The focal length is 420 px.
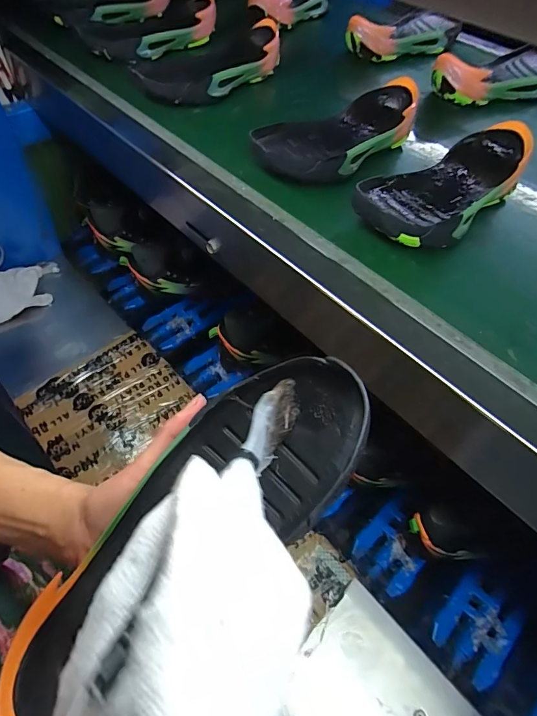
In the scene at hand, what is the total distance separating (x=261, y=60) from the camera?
58.9 centimetres

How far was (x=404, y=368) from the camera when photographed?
2.442 ft

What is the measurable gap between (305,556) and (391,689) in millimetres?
171

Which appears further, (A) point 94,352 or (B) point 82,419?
(A) point 94,352

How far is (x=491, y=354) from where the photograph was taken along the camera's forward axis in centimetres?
36.1

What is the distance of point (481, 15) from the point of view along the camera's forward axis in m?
0.94

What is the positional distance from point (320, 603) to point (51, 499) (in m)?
0.43

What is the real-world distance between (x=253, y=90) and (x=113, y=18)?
0.30 meters

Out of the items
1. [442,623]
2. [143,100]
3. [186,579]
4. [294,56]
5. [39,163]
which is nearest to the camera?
[186,579]

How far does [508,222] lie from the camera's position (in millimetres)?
458

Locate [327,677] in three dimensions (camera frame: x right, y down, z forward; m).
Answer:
(0.070, 0.388, 0.534)

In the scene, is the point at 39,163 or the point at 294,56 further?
the point at 39,163

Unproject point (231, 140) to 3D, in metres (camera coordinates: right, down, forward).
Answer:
(-0.057, -0.327, 0.614)

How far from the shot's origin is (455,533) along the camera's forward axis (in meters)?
0.59

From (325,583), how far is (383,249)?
449 millimetres

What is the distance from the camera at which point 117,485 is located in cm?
27.0

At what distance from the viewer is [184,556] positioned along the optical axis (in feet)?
0.55

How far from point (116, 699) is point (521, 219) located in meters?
0.53

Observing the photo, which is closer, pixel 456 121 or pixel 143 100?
pixel 143 100

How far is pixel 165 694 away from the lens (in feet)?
0.46

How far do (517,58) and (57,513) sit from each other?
0.87 metres

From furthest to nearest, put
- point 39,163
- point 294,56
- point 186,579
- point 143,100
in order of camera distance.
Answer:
point 39,163, point 294,56, point 143,100, point 186,579

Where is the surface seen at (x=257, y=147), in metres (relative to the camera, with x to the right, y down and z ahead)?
(-0.012, -0.224, 0.436)
